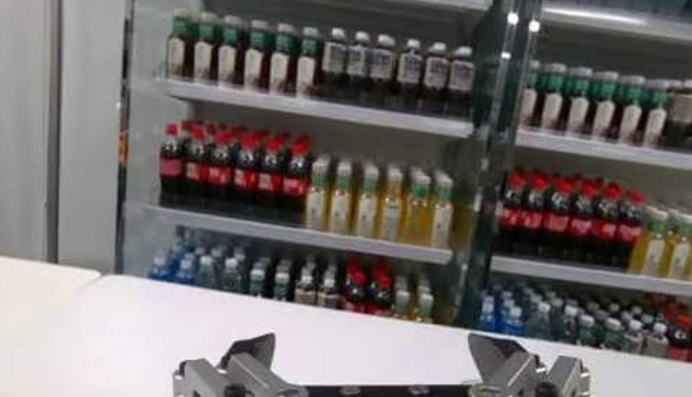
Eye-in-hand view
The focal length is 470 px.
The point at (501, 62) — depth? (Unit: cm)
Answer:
119.6 cm.
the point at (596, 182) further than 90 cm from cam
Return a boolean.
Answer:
True
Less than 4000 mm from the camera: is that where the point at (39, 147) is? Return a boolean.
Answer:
True
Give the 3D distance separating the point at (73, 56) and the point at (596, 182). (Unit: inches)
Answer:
About 78.6 in, straight-line.
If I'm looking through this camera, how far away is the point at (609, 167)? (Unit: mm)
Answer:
Approximately 1624 mm.
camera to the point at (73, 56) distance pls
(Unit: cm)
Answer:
190.8 cm or so.
